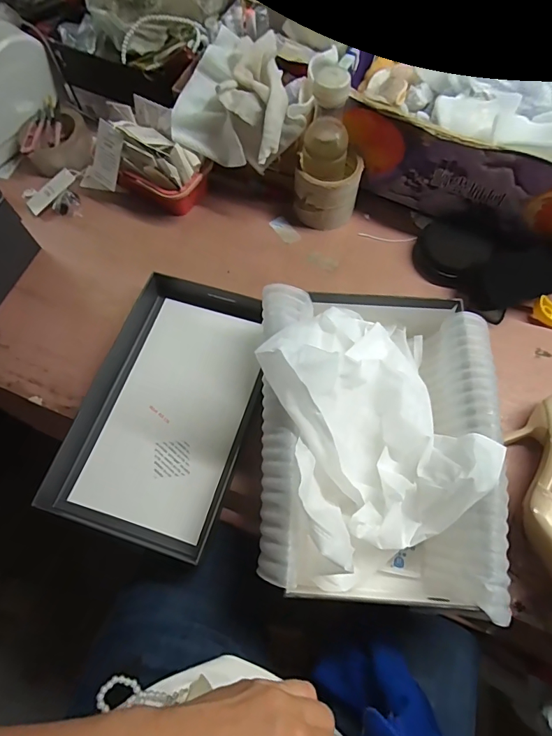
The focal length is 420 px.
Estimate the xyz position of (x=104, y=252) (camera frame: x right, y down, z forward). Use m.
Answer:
(-0.249, -0.168, 0.609)

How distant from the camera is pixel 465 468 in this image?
1.194ft

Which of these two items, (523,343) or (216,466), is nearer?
(216,466)

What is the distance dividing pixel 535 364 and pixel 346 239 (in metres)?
0.29

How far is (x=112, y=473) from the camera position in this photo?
47.9cm

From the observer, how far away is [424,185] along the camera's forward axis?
56.1cm

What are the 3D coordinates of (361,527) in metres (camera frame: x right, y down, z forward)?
(0.077, 0.143, 0.376)

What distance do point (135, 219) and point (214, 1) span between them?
0.33 metres

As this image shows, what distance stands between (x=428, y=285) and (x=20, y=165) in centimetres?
65.5

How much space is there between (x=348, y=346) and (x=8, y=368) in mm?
427

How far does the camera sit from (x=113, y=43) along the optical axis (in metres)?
0.62

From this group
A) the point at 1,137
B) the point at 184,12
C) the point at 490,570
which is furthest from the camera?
the point at 1,137

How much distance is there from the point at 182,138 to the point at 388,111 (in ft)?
0.86

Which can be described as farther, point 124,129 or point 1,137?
point 1,137

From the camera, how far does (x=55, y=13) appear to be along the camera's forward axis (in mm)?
797

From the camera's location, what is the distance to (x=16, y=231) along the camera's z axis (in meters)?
0.56

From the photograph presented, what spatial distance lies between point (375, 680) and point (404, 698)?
35 mm

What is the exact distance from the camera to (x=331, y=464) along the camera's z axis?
0.40 meters

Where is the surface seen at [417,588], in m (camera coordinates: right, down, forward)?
(0.143, 0.222, 0.424)

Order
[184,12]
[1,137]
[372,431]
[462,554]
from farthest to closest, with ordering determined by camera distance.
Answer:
[1,137], [184,12], [372,431], [462,554]

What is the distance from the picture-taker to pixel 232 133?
0.54 m

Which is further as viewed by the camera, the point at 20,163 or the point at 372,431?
the point at 20,163

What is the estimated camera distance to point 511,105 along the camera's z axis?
1.546 feet
